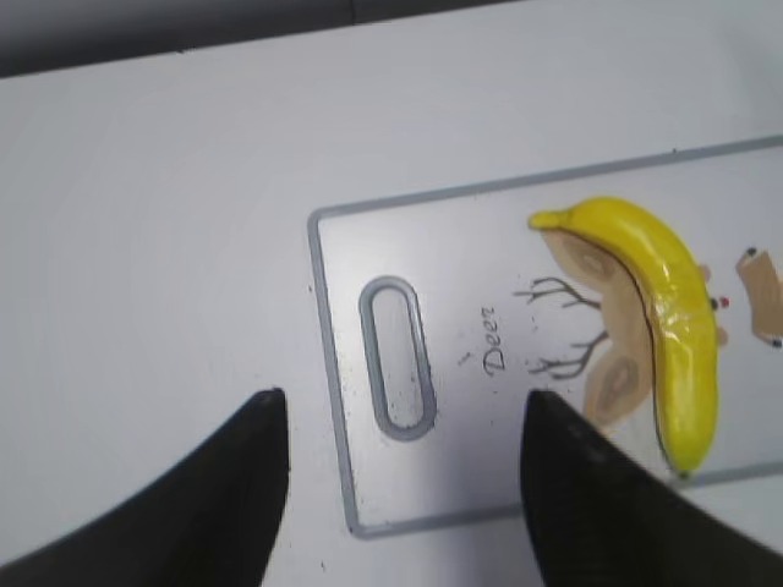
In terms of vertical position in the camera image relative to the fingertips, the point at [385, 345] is further up.
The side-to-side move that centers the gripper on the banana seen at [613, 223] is 132 mm right.
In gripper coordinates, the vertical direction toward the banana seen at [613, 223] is down.
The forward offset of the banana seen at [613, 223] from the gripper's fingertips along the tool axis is 262 mm.
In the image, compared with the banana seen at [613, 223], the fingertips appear lower.
